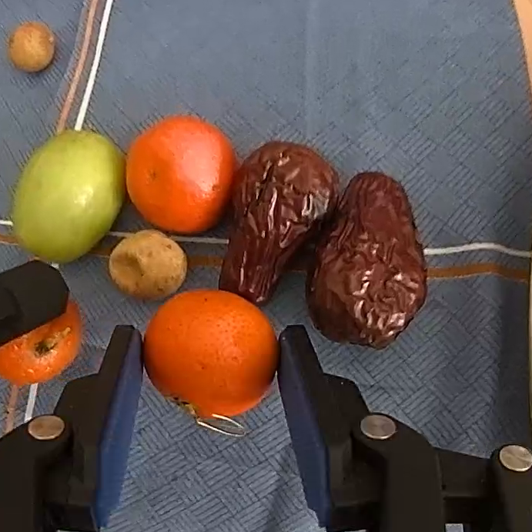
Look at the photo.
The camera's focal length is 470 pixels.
In a depth visualization where nearer surfaces are drawn brighter, which would appear darker, the orange located at (x=209, y=347) or the green fruit located at (x=68, y=201)? the green fruit
A pointer held at the dark date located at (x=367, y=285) should indicate the orange located at (x=209, y=347). Which way in the image does it aim horizontally, right or left? left
For a person standing opposite the camera and facing it, which side of the dark date is the green fruit located at (x=68, y=201) on from their point of view, right or left? right
To find the green fruit located at (x=68, y=201) in the image after spotting the orange located at (x=209, y=347), should I look right or left? left
If the image is read out row by row starting from the top, is the dark date reached before the green fruit located at (x=68, y=201)? no
In a y-up frame laid over the photo, is the y component of the offset vector from the green fruit located at (x=68, y=201) toward the dark date negative or positive? negative
